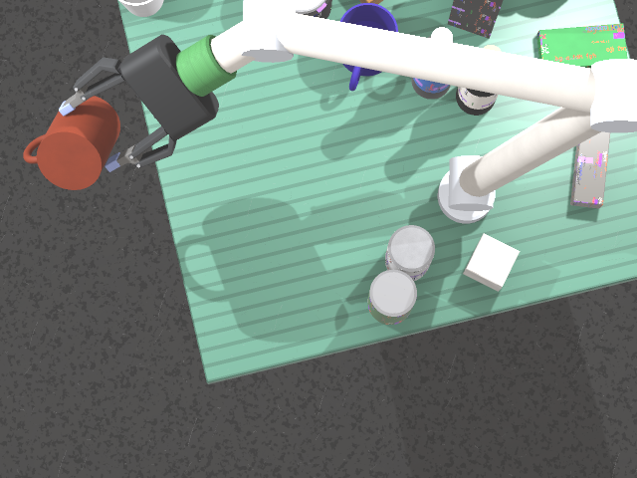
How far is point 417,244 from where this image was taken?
233.2 centimetres

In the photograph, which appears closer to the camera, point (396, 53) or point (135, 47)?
point (396, 53)

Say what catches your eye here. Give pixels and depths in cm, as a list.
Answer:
- can (410, 251): 233.1 cm

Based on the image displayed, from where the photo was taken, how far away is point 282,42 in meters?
1.99

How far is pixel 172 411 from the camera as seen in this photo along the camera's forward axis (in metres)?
3.08

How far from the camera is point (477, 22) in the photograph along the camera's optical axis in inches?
96.21

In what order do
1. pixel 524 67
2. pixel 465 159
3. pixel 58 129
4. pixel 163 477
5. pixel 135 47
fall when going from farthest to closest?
pixel 163 477, pixel 135 47, pixel 465 159, pixel 58 129, pixel 524 67

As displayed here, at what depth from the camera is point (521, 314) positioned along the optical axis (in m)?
3.11

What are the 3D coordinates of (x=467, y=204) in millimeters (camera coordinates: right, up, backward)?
(208, 48, -2338)

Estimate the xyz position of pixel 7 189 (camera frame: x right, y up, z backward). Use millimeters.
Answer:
(-587, 93, -3149)

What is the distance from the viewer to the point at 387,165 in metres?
2.47

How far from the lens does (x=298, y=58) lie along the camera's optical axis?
8.198 feet

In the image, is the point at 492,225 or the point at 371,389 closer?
the point at 492,225

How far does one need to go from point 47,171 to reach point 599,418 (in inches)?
53.48

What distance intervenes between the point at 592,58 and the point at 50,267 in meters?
1.17

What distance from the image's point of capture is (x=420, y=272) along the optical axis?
2360mm

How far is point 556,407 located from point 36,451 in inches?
37.95

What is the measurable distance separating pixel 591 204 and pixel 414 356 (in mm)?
747
